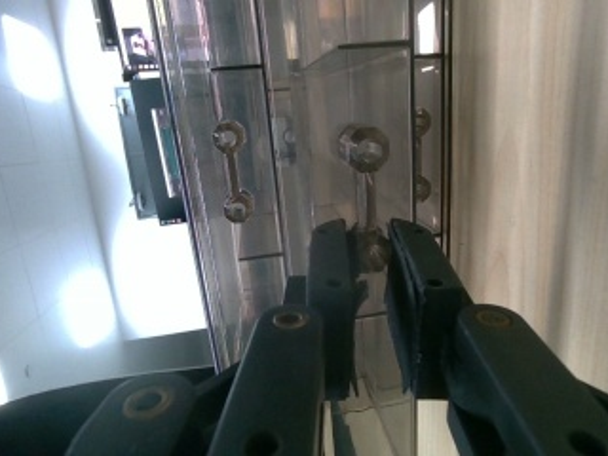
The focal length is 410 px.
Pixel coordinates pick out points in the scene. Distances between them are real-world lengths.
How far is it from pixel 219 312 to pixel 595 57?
0.488 ft

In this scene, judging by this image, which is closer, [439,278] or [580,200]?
[439,278]

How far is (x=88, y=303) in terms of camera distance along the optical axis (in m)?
3.474

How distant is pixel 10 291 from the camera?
2656mm

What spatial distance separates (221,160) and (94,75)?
3713mm

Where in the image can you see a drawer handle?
[363,194]

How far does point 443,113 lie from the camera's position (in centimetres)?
15.6

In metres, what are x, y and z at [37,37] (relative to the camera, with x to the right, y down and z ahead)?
(-1.878, -1.348, 3.009)

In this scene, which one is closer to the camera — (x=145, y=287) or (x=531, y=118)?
(x=531, y=118)

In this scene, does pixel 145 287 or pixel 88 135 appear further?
pixel 145 287

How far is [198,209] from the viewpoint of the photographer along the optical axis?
157 millimetres

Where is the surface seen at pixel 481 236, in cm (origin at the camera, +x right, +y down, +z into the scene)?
(6.5, 0.3, 14.7)

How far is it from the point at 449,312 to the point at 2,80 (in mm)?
3362

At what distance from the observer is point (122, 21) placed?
4.963ft

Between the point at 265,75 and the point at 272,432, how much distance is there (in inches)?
4.89

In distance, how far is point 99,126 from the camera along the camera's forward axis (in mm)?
3386

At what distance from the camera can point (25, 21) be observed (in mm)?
2902

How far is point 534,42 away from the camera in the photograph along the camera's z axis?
0.108 m
